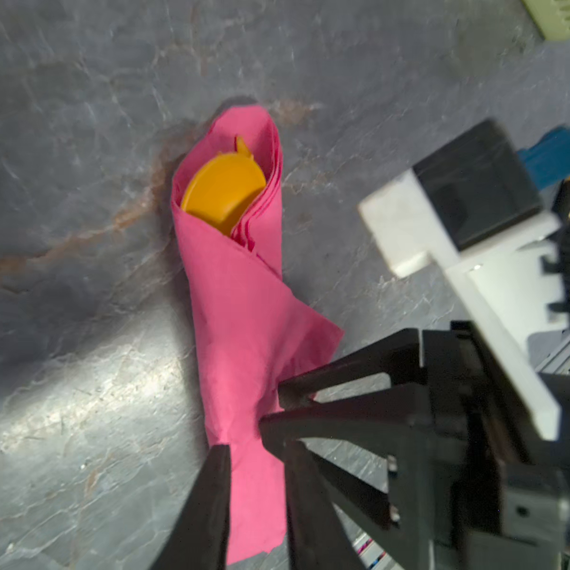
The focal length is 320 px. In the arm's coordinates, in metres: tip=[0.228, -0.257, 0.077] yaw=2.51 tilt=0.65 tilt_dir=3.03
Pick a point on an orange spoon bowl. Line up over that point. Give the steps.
Orange spoon bowl: at (223, 192)
Where the gripper would land: (170, 379)
Error right in the image ≈ 0.018 m
Error up in the image ≈ 0.077 m
Image right, in the arm's axes = (cos(yaw), sin(yaw)) = (cos(2.51), sin(2.51)) = (-0.807, 0.590)
Image up, in the arm's axes = (-sin(yaw), cos(yaw)) = (-0.590, -0.807)
Move = error right × image right + error up × image up = 0.018 × (-0.807, 0.590) + 0.077 × (-0.590, -0.807) = (-0.060, -0.052) m
Target = tip + move = (0.228, -0.257) + (-0.060, -0.052) = (0.168, -0.309) m
Length of the move = √((-0.060)² + (-0.052)²) = 0.079 m
Already lined up (within 0.02 m)? 0.079 ≥ 0.02, so no
